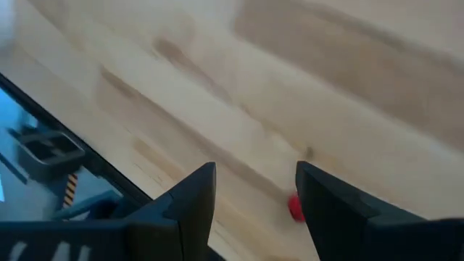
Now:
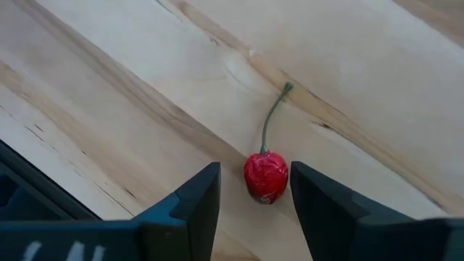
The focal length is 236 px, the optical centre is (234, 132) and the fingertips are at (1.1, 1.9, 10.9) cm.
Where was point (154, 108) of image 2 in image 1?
[229, 164]
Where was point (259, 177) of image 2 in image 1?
[298, 208]
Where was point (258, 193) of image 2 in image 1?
[297, 217]
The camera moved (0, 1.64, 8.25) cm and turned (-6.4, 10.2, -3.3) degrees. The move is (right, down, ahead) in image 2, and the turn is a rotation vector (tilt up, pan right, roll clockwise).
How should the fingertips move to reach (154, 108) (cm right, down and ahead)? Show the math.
Same point in image 1: (229, 164)
Lens distortion: small
Without the rotation = (229, 164) rotated by (6.4, -10.2, 3.3) degrees = (185, 136)
Parallax in x = 185 - 154 = 31 px
Pixels from centre = 185 - 234 = -49 px
Depth = (focal length * move right - pixels from centre * move ahead) / parallax = (236 * 0 - (-49) * 8.25) / 31 = (0 - (-404.25)) / 31 = 404.25 / 31 = 13.0 cm
Right of the camera = (x - centre x) * depth / focal length = (154 - 234) * 13.0 / 236 = -4.4 cm
Down from the camera = (y - centre y) * depth / focal length = (108 - 132) * 13.0 / 236 = -1.3 cm
From the fingertips = (right, down, depth) - fingertips = (-4.4, -1.3, 13.0) - (1.1, 1.9, 10.9) = (-5.5, -3.2, 2.1) cm
Between the fingers? no
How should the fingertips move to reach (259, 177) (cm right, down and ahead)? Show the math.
Same point in image 1: (298, 208)
Lens distortion: small
Without the rotation = (298, 208) rotated by (6.4, -10.2, 3.3) degrees = (250, 180)
Parallax in x = 250 - 259 = -9 px, too small to triangulate
Depth by eye ~ 10.6 cm
Right of the camera = (x - centre x) * depth / focal length = (259 - 234) * 10.6 / 236 = 1.1 cm
Down from the camera = (y - centre y) * depth / focal length = (177 - 132) * 10.6 / 236 = 2.0 cm
From the fingertips = (right, down, depth) - fingertips = (1.1, 2.0, 10.6) - (1.1, 1.9, 10.9) = (0.0, 0.1, -0.3) cm
Between the fingers? yes
